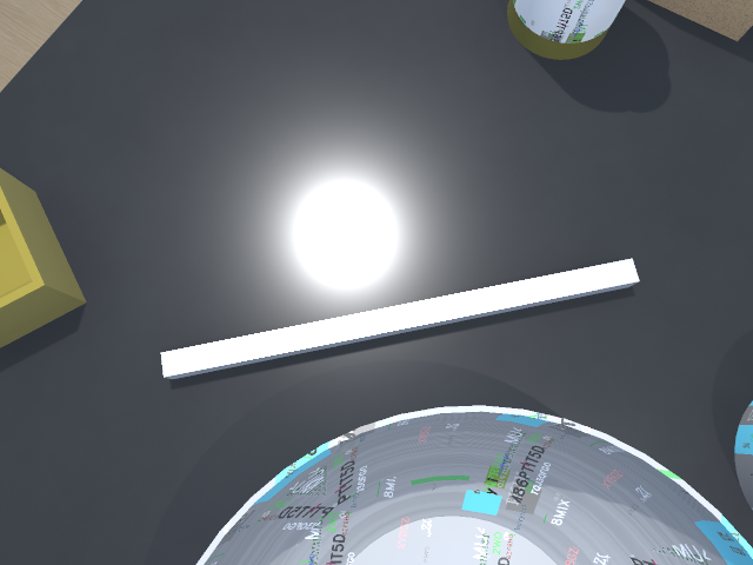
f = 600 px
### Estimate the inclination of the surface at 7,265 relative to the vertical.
90 deg

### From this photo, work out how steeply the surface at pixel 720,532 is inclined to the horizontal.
85 deg

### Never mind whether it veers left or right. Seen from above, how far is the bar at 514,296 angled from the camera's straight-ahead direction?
80 deg

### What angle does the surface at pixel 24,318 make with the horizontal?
90 deg

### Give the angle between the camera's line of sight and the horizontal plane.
76 deg

